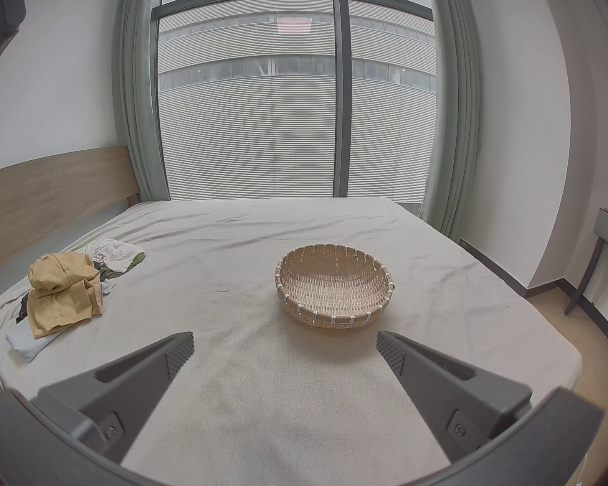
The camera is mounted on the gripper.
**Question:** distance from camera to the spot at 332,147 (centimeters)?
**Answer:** The spot at 332,147 sits about 138.3 centimeters away.

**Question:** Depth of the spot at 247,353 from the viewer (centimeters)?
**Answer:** 33.9 centimeters.

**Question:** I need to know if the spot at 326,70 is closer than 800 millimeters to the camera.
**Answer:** Nope

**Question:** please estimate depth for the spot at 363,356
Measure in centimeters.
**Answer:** It's 33.7 centimeters away.

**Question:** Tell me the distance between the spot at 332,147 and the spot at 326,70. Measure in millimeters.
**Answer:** Close to 570 millimeters.

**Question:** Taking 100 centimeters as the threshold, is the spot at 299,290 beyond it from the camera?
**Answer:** Nope

